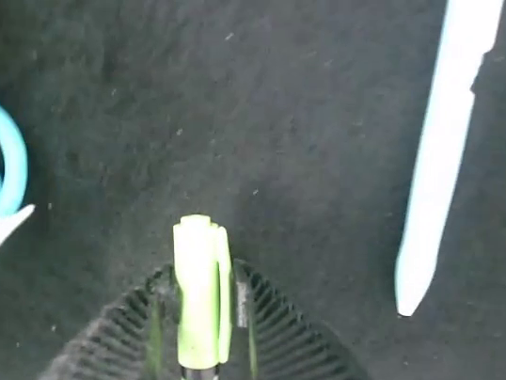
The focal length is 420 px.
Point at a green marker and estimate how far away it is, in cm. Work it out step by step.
Position in the image: (201, 251)
Edges: (178, 333), (230, 333)
Span in the image = 230 − 178 = 52 px
True span ≈ 1.6 cm
Distance = focal length × true span ÷ span in the image = 420 × 1.6 ÷ 52 = 12.9 cm
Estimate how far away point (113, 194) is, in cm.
14.8
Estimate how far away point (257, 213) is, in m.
0.149
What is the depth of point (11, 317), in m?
0.157
